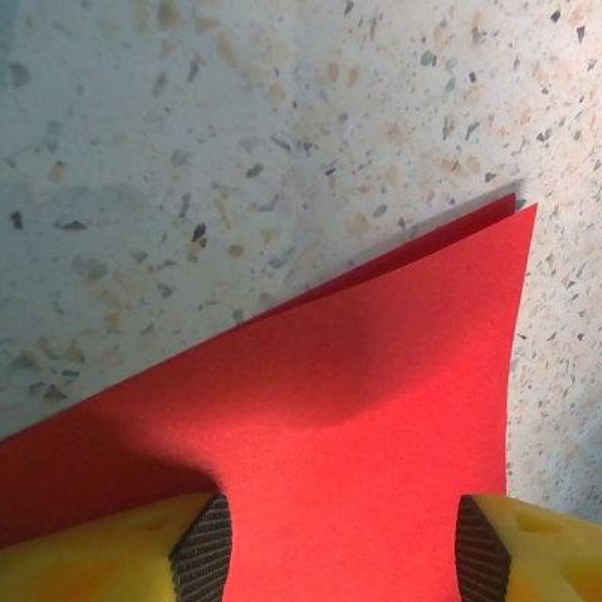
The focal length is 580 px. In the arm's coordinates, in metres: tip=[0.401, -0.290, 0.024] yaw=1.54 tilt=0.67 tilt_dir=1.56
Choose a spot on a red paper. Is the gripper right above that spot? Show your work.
Red paper: at (341, 416)
Where the gripper would land: (299, 481)
Offset right in the picture ≈ 0.009 m
Offset up in the picture ≈ 0.010 m
Picture right, in the arm's axes = (cos(yaw), sin(yaw)) = (cos(1.54), sin(1.54)) = (0.031, 1.000)
Picture up, in the arm's axes = (-sin(yaw), cos(yaw)) = (-1.000, 0.031)
Move = offset right × picture right + offset up × picture up = 0.009 × (0.031, 1.000) + 0.010 × (-1.000, 0.031) = (-0.010, 0.009) m
New position = tip + move = (0.401, -0.290) + (-0.010, 0.009) = (0.391, -0.281) m
Length of the move = √((-0.010)² + 0.009²) = 0.013 m
Lined up (within 0.02 m)? 0.013 < 0.02, so yes
